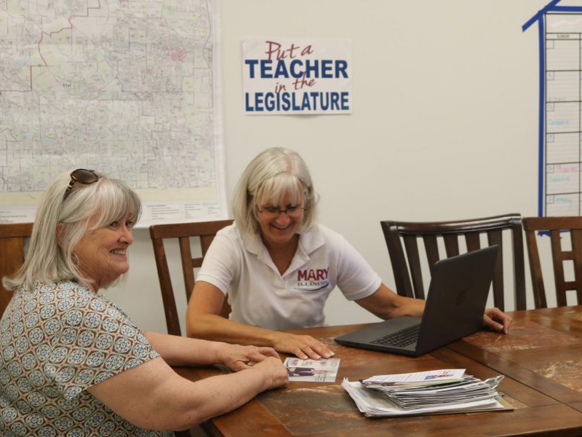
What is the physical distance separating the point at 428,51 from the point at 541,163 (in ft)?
2.51

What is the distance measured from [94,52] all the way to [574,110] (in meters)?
2.17

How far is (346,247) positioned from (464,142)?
3.83ft

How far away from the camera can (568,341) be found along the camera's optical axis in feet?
6.52

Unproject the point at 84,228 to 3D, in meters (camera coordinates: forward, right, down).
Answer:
(1.52, -0.43, 0.02)

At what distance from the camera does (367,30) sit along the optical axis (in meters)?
3.12

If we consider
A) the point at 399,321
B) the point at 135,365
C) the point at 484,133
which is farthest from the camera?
the point at 484,133

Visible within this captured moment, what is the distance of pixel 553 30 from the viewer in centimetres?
338

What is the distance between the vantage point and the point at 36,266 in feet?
4.89

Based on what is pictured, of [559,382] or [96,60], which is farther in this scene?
[96,60]

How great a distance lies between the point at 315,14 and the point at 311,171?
2.13 feet

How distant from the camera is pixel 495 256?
6.77 feet

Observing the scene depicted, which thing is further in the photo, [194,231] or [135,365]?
[194,231]

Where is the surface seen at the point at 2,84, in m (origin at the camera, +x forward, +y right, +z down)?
(2.68, -1.05, -0.49)

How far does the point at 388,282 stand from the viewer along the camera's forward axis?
3.28 metres

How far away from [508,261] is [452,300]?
164 centimetres

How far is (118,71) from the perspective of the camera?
2.80 m

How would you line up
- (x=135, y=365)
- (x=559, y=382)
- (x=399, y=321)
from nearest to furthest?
(x=135, y=365), (x=559, y=382), (x=399, y=321)

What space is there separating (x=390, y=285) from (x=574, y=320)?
1.13 meters

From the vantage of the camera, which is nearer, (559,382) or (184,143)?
(559,382)

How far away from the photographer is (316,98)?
10.0 feet

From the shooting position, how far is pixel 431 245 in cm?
250

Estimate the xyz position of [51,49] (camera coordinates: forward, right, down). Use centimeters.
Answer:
(272, -89, -63)
